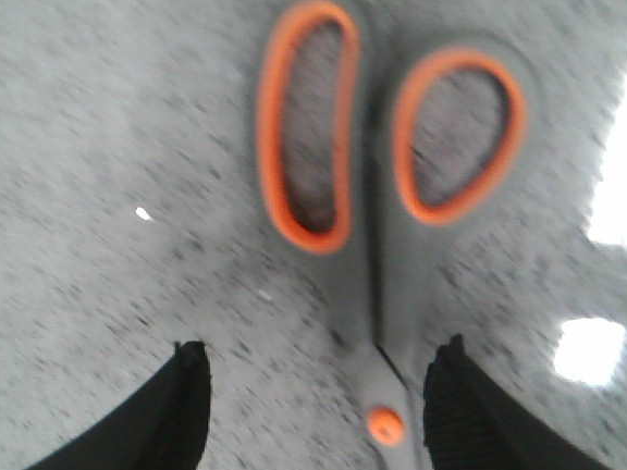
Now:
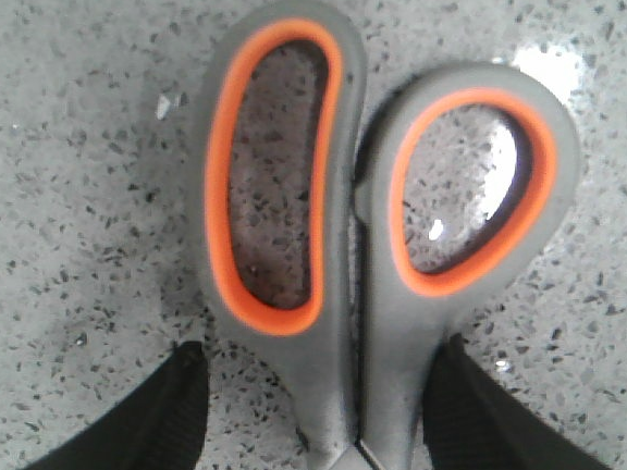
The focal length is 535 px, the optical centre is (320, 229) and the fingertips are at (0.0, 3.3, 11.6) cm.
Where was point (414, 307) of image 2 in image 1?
[420, 234]
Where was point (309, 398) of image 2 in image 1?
[340, 304]
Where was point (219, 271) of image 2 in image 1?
[271, 202]
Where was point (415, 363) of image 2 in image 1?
[421, 281]
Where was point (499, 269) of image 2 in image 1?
[486, 203]
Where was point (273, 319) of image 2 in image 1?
[313, 242]
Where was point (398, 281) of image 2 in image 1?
[408, 212]
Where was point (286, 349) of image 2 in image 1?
[322, 266]
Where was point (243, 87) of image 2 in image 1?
[289, 57]
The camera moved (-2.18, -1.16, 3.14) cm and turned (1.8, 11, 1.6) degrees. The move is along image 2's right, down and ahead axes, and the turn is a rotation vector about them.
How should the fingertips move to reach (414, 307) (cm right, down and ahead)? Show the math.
Match in image 1: (420, 234)
Lens distortion: small
Without the rotation = (420, 234) rotated by (-1.8, -11, -1.6) degrees = (317, 249)
Disparity in x = 317 - 414 = -97 px
Pixels from centre = 317 - 320 = -3 px
Depth = (focal length * move right - pixels from centre * move ahead) / disparity = (535 * (-2.18) - (-3) * 3.14) / (-97) = (-1166.3 - (-9.42)) / (-97) = -1156.88 / (-97) = 11.9 cm
Right of the camera = (x - centre x) * depth / focal length = (414 - 320) * 11.9 / 535 = 2.1 cm
Down from the camera = (y - centre y) * depth / focal length = (307 - 229) * 11.9 / 535 = 1.7 cm
Offset = (right, down, depth) - fingertips = (2.1, 1.7, 11.9) - (0.0, 3.3, 11.6) = (2.1, -1.6, 0.3) cm
Is that point where the fingertips would close? maybe
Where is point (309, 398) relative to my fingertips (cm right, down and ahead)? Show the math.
Match in image 1: (340, 304)
Lens distortion: small
Without the rotation = (340, 304) rotated by (-1.8, -11, -1.6) degrees = (239, 323)
Disparity in y = 323 - 398 = -75 px
Pixels from centre = 323 - 229 = 94 px
Depth = (focal length * move down - pixels from centre * move ahead) / disparity = (535 * (-1.16) - 94 * 3.14) / (-75) = (-620.6 - 295.16) / (-75) = -915.76 / (-75) = 12.2 cm
Right of the camera = (x - centre x) * depth / focal length = (309 - 320) * 12.2 / 535 = -0.3 cm
Down from the camera = (y - centre y) * depth / focal length = (398 - 229) * 12.2 / 535 = 3.9 cm
Offset = (right, down, depth) - fingertips = (-0.3, 3.9, 12.2) - (0.0, 3.3, 11.6) = (-0.3, 0.6, 0.6) cm
Is that point where the fingertips would close? yes
